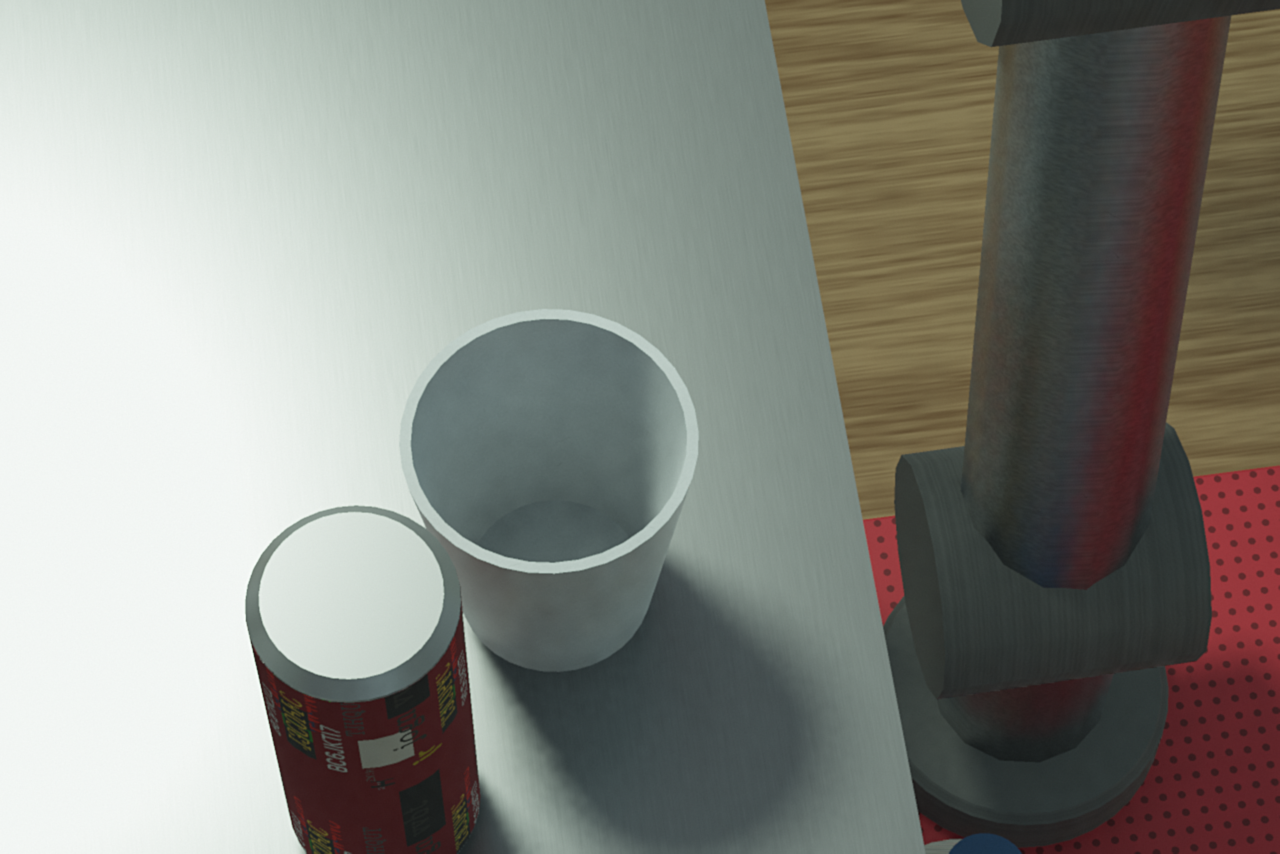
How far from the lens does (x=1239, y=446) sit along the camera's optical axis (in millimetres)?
2460

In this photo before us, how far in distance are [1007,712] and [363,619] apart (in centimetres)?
71.2

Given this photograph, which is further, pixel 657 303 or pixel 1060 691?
pixel 1060 691

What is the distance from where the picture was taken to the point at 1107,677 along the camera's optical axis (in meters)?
1.532

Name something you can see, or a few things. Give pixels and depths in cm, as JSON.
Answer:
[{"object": "can", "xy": [366, 683], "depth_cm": 85.2}]

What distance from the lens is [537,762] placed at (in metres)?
0.986

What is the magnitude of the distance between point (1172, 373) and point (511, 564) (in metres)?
0.499

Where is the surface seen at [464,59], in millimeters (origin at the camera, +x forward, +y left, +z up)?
(1097, 54, 114)

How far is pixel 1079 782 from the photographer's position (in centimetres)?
156.9

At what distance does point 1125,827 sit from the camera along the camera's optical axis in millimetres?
1597

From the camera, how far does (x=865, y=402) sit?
2.476 meters

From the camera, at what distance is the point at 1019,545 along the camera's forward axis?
1.414m

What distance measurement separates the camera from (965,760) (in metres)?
1.574

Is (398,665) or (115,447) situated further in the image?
(115,447)

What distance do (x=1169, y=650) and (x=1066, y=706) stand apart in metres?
0.082

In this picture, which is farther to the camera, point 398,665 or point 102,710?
point 102,710

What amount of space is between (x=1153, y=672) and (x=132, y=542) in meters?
0.694

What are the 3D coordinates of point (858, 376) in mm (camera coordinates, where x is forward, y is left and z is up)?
(2486, -154, 35)
